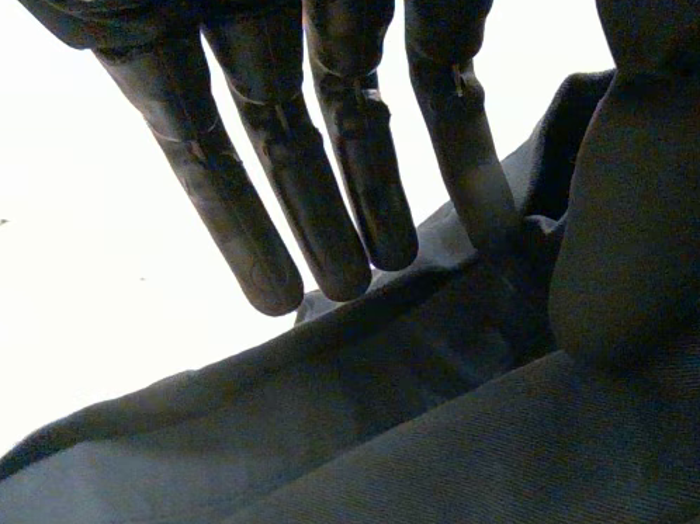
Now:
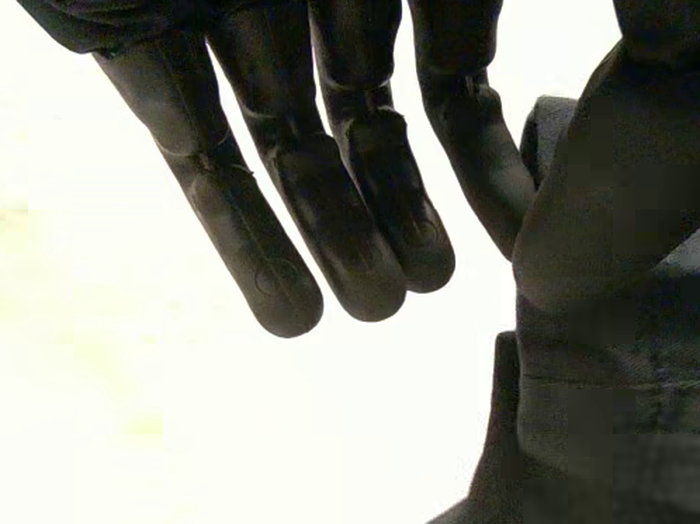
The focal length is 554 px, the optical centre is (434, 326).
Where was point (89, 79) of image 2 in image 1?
out of view
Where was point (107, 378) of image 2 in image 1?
out of view
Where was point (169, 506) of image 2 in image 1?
out of view
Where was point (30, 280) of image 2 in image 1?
out of view
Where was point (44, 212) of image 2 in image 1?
out of view
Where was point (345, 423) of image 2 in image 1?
[156, 366]
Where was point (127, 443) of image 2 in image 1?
out of view
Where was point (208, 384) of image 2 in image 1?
out of view
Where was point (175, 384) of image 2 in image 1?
out of view
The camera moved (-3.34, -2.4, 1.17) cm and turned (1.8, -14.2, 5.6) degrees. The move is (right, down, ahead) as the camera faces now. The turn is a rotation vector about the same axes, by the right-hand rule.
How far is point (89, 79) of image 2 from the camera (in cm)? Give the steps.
Same point in image 1: out of view, so can't triangulate
Depth ~ 50.1 cm
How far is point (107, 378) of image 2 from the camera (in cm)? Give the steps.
Same point in image 1: out of view, so can't triangulate
Depth ~ 47.2 cm
